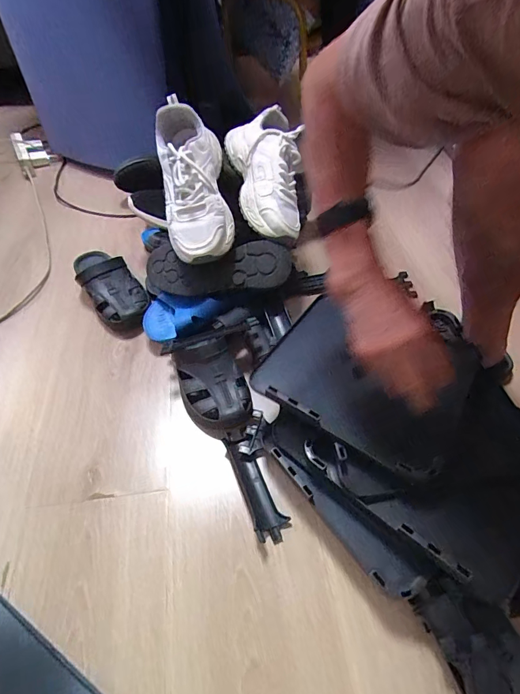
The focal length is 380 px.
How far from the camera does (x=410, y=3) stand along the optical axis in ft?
0.846

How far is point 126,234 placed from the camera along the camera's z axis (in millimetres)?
893

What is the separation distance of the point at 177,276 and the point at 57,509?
395 millimetres

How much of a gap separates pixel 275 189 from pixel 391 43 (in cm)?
37.3

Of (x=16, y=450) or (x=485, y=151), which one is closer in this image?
(x=485, y=151)

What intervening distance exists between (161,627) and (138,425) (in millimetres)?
267

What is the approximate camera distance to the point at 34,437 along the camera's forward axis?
578 millimetres

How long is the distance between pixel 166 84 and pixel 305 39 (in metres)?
0.496

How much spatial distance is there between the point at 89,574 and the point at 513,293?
2.111 ft

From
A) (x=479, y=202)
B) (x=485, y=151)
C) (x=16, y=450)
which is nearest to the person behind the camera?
(x=485, y=151)

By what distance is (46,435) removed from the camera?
0.580 metres

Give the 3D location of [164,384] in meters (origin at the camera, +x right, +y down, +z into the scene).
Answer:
(-0.163, 0.063, 0.646)

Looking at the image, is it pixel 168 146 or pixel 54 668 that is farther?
pixel 168 146

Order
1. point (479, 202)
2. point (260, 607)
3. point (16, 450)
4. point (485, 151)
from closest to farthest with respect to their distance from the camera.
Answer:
point (485, 151) → point (479, 202) → point (260, 607) → point (16, 450)

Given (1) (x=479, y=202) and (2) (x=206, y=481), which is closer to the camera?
(1) (x=479, y=202)

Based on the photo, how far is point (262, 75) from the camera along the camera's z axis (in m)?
1.324

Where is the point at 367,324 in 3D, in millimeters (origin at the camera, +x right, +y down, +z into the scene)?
(112, -23, 396)

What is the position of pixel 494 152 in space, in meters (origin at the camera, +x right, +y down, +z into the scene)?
(0.210, -0.173, 0.340)

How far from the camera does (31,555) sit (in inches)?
18.70

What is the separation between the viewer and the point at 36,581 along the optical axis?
0.459 m

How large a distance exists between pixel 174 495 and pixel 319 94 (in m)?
0.509

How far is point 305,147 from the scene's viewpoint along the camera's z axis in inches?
26.24

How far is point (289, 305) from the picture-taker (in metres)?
0.756
